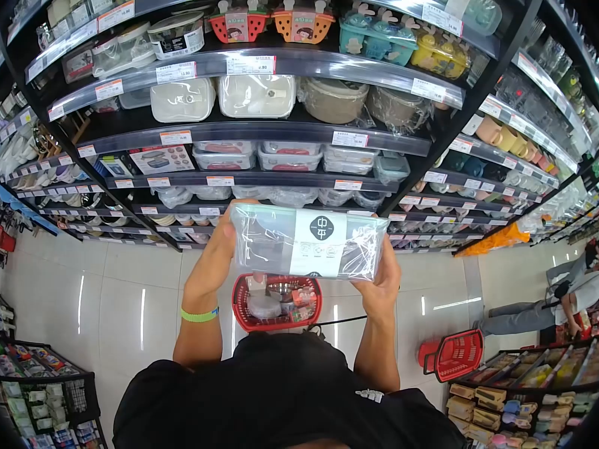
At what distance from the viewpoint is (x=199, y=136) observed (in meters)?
0.538

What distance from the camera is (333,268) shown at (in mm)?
231

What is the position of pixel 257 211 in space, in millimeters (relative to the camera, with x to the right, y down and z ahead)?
(-41, -12, 220)

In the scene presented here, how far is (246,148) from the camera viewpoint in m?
0.635

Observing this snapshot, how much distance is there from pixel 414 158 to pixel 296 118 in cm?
43.7

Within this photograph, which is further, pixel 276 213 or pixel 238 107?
pixel 238 107

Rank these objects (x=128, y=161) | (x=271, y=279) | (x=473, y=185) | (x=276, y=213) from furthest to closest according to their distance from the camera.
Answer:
(x=271, y=279) > (x=473, y=185) > (x=128, y=161) > (x=276, y=213)

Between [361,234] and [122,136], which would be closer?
[361,234]

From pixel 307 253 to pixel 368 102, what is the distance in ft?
1.753

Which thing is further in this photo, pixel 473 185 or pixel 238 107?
pixel 473 185

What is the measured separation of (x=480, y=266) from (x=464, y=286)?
26.8 centimetres

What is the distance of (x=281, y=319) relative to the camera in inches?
48.69

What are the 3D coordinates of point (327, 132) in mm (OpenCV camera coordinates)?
(70, -232, 546)

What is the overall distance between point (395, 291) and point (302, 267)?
0.529 feet

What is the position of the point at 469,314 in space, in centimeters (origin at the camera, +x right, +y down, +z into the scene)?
(154.8, 82.5, 154.4)

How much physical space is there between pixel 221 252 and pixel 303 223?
0.108 metres

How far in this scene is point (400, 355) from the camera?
54.06 inches

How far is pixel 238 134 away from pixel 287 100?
0.159 m

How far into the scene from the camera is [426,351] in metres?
1.283

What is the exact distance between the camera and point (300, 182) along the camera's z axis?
0.820 metres

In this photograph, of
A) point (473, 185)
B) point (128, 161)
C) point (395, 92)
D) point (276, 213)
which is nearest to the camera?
point (276, 213)

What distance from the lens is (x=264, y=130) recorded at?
54.2 cm

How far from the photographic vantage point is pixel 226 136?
558 mm
